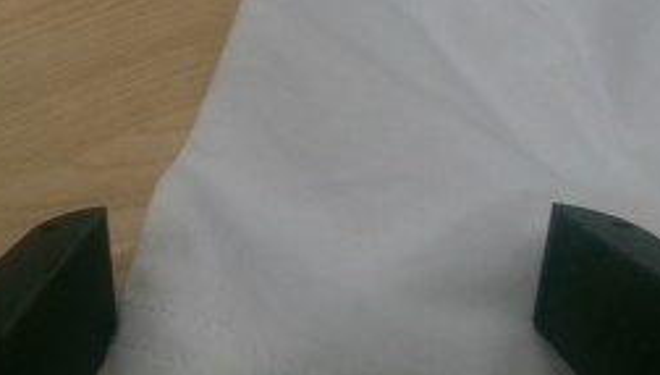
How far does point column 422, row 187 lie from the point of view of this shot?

Somewhere near 10.0 centimeters.

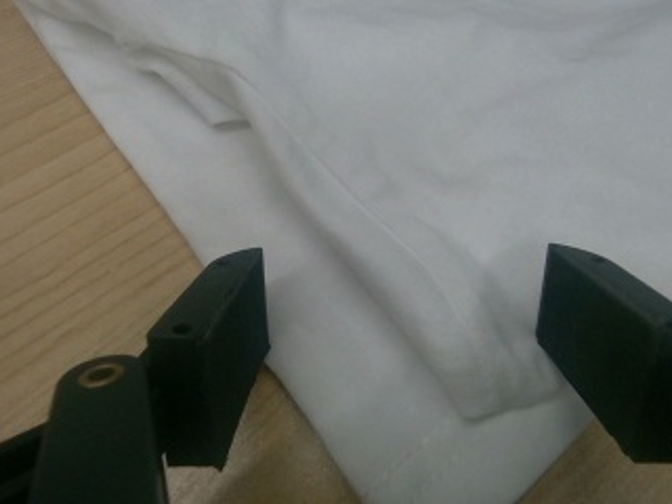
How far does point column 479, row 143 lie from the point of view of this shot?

Somewhere near 13.1 centimeters.

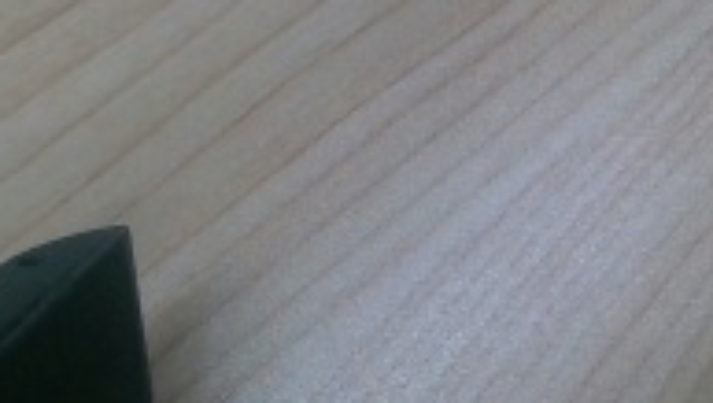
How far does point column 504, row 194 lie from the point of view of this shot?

Somewhere near 10.6 centimeters.

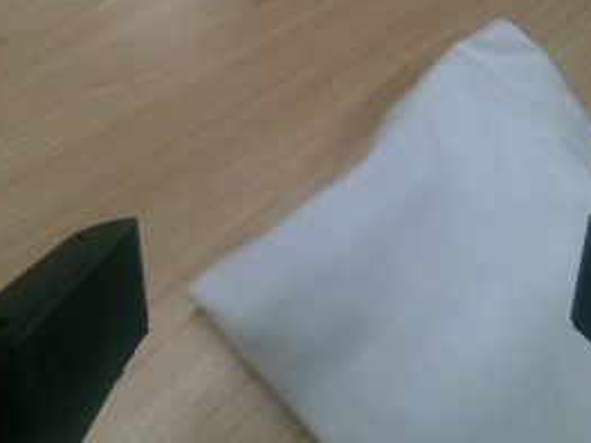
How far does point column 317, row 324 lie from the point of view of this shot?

Somewhere near 15.1 centimeters.

